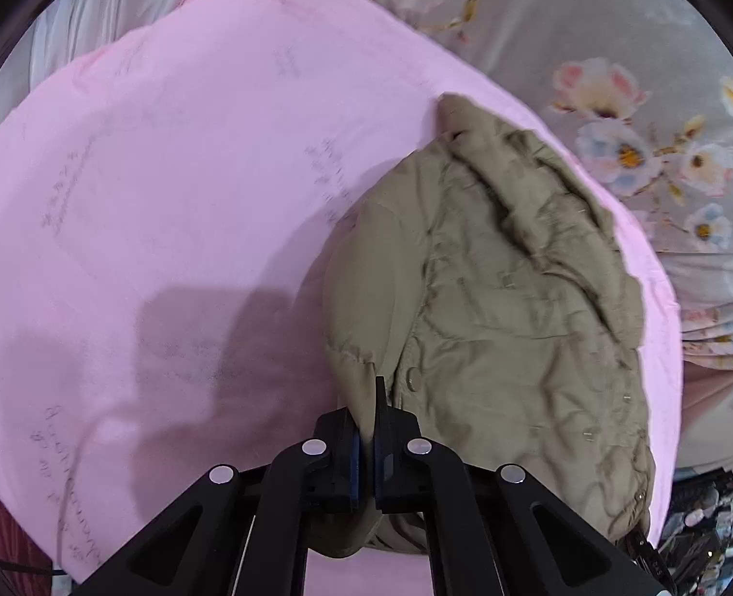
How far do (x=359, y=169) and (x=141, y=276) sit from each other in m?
0.192

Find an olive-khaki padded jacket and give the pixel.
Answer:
[503, 304]

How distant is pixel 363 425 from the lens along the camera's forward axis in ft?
0.296

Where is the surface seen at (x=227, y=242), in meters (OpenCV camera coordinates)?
(-0.090, -0.037, 0.177)

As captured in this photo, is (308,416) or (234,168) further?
(234,168)

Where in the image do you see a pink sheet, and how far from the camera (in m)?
(175,208), 0.170 m

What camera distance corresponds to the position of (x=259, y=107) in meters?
0.234

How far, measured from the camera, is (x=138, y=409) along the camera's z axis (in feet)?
0.400

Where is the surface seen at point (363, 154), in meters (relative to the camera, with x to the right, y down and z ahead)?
(-0.003, -0.134, 0.257)

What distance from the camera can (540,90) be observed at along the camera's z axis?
44.6 centimetres

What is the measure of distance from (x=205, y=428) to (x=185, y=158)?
0.643 ft

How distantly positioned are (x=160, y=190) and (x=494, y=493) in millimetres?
249

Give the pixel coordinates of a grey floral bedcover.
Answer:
(633, 110)

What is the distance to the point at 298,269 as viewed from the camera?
0.190 metres

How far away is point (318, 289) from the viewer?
190 mm

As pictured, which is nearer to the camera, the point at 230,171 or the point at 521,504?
the point at 521,504

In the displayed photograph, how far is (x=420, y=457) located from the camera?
7.0 cm

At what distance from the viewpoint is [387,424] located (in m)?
0.088

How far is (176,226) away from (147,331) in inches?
2.84

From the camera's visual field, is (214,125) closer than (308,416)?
No
